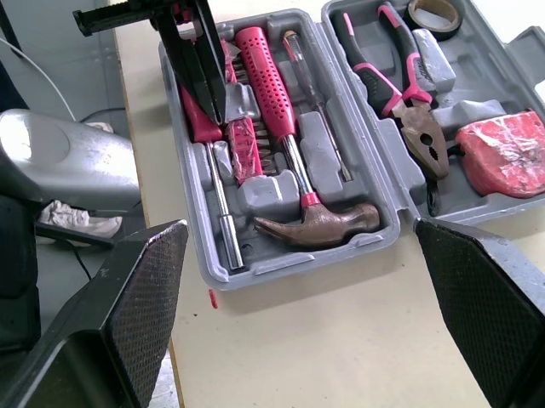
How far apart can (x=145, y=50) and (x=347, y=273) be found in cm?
23.8

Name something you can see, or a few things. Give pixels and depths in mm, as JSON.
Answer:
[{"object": "tool case", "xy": [300, 266], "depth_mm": 188}]

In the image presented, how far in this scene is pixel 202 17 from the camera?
203 millimetres

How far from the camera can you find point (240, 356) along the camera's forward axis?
0.186 m

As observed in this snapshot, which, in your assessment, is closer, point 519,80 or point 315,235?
point 315,235

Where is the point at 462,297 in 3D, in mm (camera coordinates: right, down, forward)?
(44, 22, 77)

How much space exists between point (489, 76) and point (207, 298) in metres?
0.255

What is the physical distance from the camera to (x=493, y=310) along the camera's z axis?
0.216 ft

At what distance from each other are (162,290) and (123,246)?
15mm

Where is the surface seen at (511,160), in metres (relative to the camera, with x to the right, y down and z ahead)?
(0.149, -0.028, 0.206)

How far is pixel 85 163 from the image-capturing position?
1.136 feet

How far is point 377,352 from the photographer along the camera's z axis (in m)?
0.186

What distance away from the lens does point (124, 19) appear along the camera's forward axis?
20.1 centimetres

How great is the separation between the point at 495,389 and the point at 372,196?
14.6 cm

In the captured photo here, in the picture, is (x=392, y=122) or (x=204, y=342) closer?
(x=204, y=342)

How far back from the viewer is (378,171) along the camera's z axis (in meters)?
0.207

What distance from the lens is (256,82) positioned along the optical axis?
0.240m

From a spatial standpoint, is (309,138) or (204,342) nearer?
(204,342)
